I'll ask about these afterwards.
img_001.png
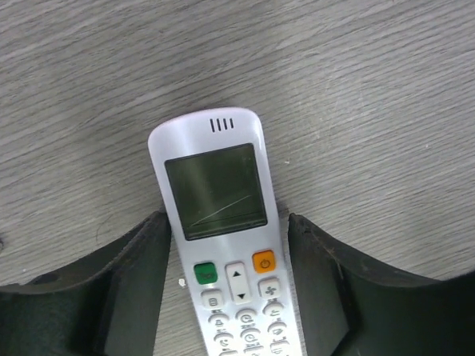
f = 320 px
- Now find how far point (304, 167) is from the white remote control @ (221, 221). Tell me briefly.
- ~4.9 centimeters
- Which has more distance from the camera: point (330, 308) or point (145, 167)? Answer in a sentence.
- Point (145, 167) is more distant.
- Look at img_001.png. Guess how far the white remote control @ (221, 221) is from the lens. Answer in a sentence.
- The camera is 13.3 centimeters from the white remote control @ (221, 221).
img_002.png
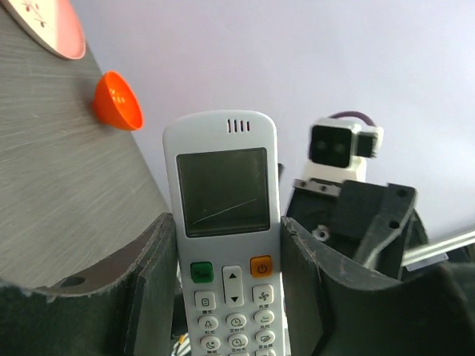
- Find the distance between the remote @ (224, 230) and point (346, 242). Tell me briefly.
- ~16.1 centimeters
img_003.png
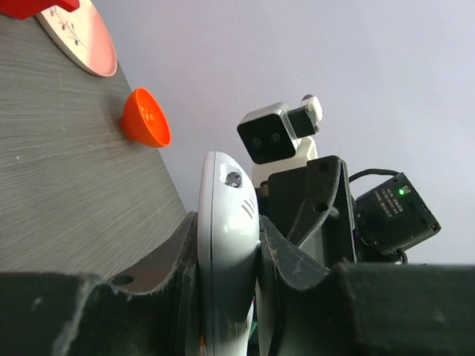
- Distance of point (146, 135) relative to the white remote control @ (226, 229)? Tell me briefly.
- Roughly 48.0 centimeters.
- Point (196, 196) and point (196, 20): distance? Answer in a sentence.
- It's about 37.8 centimeters.
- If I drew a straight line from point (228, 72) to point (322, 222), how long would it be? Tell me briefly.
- Best guess: 55.3 centimeters.
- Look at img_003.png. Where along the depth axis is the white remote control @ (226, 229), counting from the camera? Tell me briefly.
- 8.8 centimeters or so.
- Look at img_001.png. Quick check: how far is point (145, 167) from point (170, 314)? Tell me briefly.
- Straight line: 8.1 centimeters.
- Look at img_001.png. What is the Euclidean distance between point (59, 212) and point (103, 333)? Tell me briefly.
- Around 9.3 centimeters, point to point.
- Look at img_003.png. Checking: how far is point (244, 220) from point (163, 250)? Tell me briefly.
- 2.8 centimeters or so.
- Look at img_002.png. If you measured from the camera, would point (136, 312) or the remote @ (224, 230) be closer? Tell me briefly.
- Closer: point (136, 312)
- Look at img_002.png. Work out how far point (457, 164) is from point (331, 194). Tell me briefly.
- Approximately 64.2 centimeters.
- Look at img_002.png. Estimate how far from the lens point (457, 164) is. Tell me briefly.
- Somewhere near 74.8 centimeters.
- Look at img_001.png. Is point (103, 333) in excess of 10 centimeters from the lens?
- no
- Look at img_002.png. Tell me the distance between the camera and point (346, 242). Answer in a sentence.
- The camera is 26.0 centimeters from point (346, 242).
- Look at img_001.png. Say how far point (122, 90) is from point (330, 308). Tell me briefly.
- Best guess: 11.6 centimeters.
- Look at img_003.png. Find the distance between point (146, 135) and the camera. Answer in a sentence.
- That's 53.4 centimeters.
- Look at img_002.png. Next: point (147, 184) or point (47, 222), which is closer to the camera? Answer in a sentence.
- Point (47, 222) is closer.
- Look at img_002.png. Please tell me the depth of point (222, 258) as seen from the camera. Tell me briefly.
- Depth: 13.7 centimeters.
